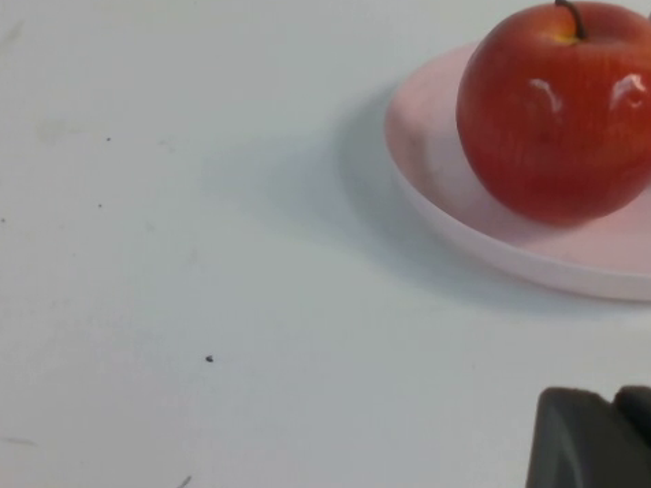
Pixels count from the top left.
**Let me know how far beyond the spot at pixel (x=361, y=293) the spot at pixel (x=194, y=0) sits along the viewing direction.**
0.198 m.

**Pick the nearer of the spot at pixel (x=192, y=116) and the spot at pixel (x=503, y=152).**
The spot at pixel (x=503, y=152).

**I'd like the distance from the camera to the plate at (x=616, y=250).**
0.325 m.

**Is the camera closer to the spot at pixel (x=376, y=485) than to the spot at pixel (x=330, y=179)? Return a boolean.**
True

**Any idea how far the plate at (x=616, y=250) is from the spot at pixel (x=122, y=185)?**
0.205 m.

